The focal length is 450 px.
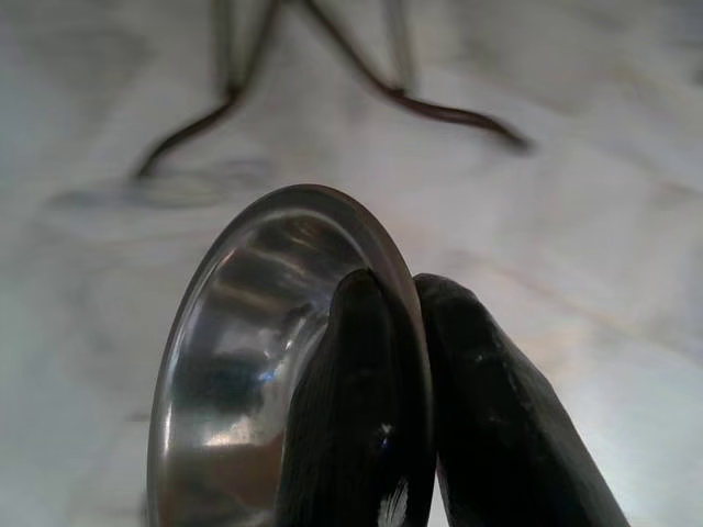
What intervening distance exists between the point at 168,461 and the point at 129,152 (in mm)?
741

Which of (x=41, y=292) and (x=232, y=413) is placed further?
(x=41, y=292)

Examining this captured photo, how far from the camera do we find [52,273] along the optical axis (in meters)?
0.758

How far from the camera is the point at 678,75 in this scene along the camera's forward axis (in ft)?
2.467

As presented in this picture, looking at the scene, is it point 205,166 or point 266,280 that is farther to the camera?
point 205,166

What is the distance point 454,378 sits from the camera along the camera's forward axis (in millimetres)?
63

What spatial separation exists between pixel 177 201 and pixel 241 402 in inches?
26.26

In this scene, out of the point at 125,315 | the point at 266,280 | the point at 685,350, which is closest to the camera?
the point at 266,280

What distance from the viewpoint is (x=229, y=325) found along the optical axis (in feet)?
0.545

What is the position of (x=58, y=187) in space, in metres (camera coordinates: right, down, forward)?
(-0.512, -0.129, 0.771)

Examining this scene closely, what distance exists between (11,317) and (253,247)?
816mm

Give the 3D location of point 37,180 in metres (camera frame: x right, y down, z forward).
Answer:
(-0.550, -0.141, 0.773)

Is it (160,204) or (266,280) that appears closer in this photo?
(266,280)

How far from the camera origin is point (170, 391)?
16.5cm

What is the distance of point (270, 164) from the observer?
0.758m

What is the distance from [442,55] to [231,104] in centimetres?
39.9

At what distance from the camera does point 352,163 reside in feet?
2.474

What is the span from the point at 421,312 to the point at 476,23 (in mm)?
867

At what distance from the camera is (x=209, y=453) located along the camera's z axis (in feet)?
0.516

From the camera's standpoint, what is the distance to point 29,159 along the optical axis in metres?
0.778

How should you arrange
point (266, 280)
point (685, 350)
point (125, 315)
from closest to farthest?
1. point (266, 280)
2. point (685, 350)
3. point (125, 315)

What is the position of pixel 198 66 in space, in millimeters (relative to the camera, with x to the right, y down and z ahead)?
(-273, -348, 788)

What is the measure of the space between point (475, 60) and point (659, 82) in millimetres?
314
